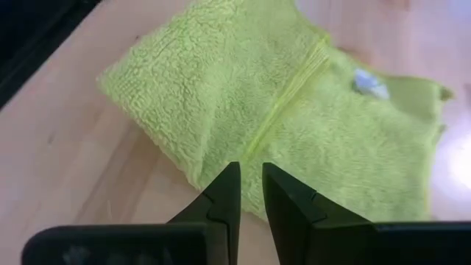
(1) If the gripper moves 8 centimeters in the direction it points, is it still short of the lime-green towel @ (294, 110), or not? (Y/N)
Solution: N
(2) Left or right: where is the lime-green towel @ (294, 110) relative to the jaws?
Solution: right
